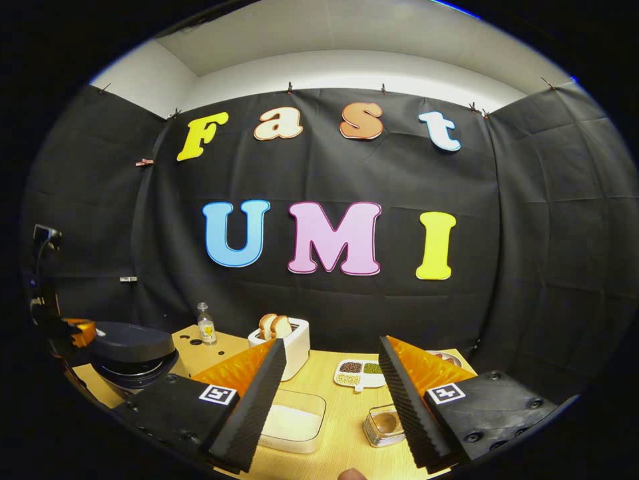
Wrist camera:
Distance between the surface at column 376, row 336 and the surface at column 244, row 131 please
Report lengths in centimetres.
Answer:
They're about 120.3 cm apart.
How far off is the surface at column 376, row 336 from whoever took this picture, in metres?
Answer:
About 0.751 m.
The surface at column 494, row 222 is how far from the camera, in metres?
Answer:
Approximately 0.729 m.
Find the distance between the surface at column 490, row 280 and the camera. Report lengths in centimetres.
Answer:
Roughly 71.1 cm from the viewpoint.
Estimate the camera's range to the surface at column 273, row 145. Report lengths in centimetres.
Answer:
Somewhere near 85.4 cm.
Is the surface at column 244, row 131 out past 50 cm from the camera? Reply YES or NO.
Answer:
YES
